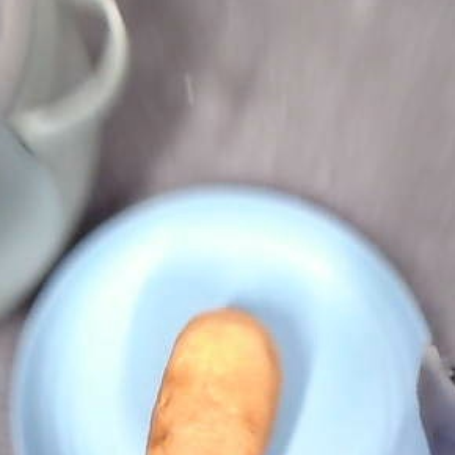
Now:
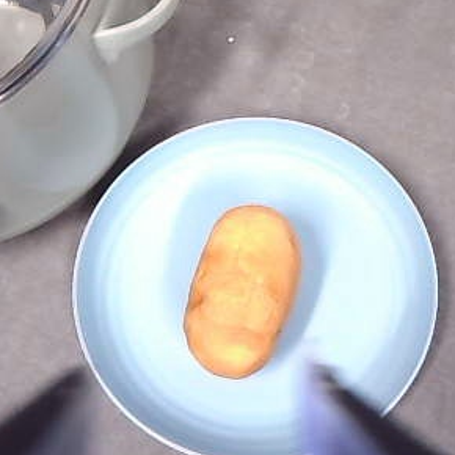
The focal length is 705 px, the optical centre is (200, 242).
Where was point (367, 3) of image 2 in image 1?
[346, 42]
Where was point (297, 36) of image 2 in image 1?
[267, 83]
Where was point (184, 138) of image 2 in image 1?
[139, 218]
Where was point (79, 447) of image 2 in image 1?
on the gripper
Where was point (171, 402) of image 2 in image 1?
out of view
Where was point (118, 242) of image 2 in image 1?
[66, 344]
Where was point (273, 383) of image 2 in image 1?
out of view
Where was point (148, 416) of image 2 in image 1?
out of view
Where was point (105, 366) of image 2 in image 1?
out of view
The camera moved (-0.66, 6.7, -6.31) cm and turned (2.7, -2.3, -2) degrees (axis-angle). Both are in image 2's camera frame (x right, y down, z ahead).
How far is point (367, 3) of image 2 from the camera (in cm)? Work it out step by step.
Match in image 1: (346, 42)
Lens distortion: small
Corrected for the turn = (346, 42) rotated by (-2.7, 2.3, 2) degrees = (380, 81)
Shift in y = 81 − 3 = 78 px
Pixels from centre = 81 − 242 = -161 px
Depth = (focal length × move down − pixels from centre × move ahead) ÷ shift = (705 × 6.7 − (-161) × (-6.31)) ÷ 78 = (4723.5 − 1015.91) ÷ 78 = 3707.59 ÷ 78 = 47.5 cm
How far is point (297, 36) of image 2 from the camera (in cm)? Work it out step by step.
Match in image 1: (267, 83)
Lens distortion: small
Corrected for the turn = (267, 83) rotated by (-2.7, 2.3, 2) degrees = (300, 120)
Shift in y = 120 − 36 = 84 px
Pixels from centre = 120 − 242 = -122 px
Depth = (focal length × move down − pixels from centre × move ahead) ÷ shift = (705 × 6.7 − (-122) × (-6.31)) ÷ 84 = (4723.5 − 769.82) ÷ 84 = 3953.68 ÷ 84 = 47.1 cm
